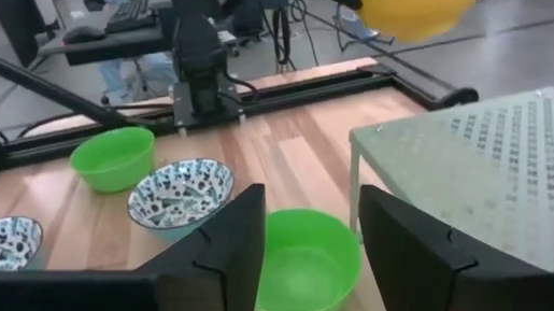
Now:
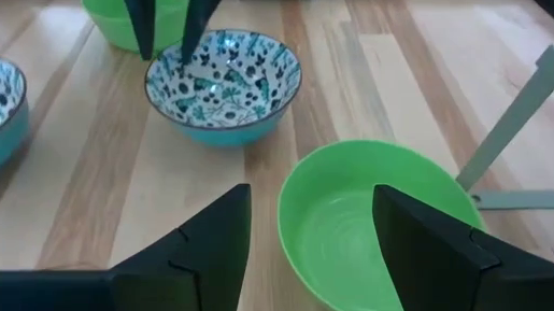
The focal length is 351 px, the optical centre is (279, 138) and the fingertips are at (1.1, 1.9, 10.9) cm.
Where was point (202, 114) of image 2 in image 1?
[171, 223]
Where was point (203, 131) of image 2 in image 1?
[173, 230]
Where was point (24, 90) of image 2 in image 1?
[41, 234]
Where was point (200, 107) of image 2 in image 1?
[169, 218]
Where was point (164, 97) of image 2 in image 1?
[142, 216]
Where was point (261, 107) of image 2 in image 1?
[213, 208]
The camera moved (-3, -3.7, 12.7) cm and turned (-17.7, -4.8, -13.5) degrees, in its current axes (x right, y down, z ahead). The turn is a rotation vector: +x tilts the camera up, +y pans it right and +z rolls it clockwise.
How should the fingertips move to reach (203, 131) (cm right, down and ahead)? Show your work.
Same point in image 1: (173, 230)
Lens distortion: small
Corrected for the turn = (173, 230) rotated by (17.7, 4.8, 13.5) degrees = (201, 97)
Disparity in y = 97 - 131 = -34 px
Pixels from centre = 97 - 138 = -41 px
Depth = (focal length * move down - pixels from centre * move ahead) / disparity = (351 * (-3.7) - (-41) * 12.7) / (-34) = (-1298.7 - (-520.7)) / (-34) = -778 / (-34) = 22.9 cm
Right of the camera = (x - centre x) * depth / focal length = (203 - 279) * 22.9 / 351 = -5.0 cm
Down from the camera = (y - centre y) * depth / focal length = (131 - 138) * 22.9 / 351 = -0.5 cm
Offset = (right, down, depth) - fingertips = (-5.0, -0.5, 22.9) - (1.1, 1.9, 10.9) = (-6.1, -2.4, 12.0) cm
Between the fingers? no
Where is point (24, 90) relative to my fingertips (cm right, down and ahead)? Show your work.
Same point in image 1: (41, 234)
Lens distortion: small
Corrected for the turn = (41, 234) rotated by (17.7, 4.8, 13.5) degrees = (82, 71)
Disparity in x = 82 - 24 = 58 px
Pixels from centre = 82 - 279 = -197 px
Depth = (focal length * move right - pixels from centre * move ahead) / disparity = (351 * (-3) - (-197) * 12.7) / 58 = (-1053 - (-2501.9)) / 58 = 1448.9 / 58 = 25.0 cm
Right of the camera ~ -18.4 cm
Down from the camera ~ -3.4 cm
Offset = (right, down, depth) - fingertips = (-18.4, -3.4, 25.0) - (1.1, 1.9, 10.9) = (-19.5, -5.3, 14.1) cm
Between the fingers? no
